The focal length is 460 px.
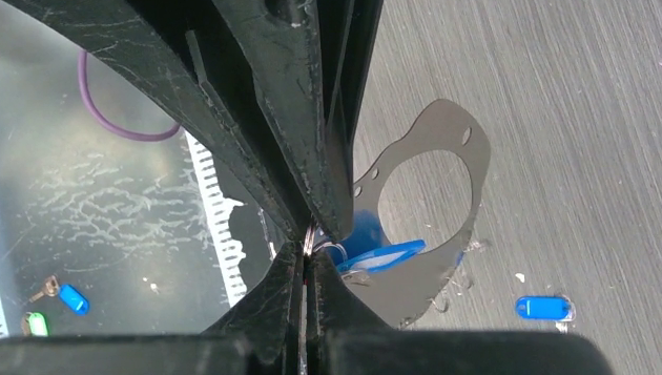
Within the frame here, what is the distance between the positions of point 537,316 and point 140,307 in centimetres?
45.6

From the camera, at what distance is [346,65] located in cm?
13.8

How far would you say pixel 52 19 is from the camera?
8.3 centimetres

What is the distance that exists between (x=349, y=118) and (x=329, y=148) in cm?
2.5

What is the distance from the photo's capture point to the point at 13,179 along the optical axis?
60.0cm

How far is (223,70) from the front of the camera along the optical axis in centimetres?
10.3

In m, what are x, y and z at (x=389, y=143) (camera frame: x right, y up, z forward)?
(0.062, 0.047, 0.494)

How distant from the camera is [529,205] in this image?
466mm

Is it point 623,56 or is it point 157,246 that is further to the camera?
point 157,246

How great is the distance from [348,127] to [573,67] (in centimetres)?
40.6

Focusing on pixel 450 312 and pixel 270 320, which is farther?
pixel 450 312

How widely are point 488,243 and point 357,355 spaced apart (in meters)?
0.469

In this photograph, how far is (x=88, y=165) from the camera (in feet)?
1.880

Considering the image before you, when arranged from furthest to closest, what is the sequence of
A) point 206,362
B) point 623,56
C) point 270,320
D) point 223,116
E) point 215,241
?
1. point 215,241
2. point 623,56
3. point 223,116
4. point 270,320
5. point 206,362

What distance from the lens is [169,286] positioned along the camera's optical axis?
1.794ft

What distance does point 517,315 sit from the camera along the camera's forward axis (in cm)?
46.7

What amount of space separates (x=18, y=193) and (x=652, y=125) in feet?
2.464

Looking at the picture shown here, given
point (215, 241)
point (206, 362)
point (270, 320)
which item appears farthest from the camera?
point (215, 241)

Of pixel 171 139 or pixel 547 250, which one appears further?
pixel 171 139

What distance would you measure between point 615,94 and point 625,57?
36 millimetres

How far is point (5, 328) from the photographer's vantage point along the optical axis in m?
0.601

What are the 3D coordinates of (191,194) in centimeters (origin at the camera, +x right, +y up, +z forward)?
(-16.8, -0.9, 54.2)

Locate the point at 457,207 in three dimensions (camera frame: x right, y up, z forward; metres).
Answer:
(0.132, -0.021, 0.481)
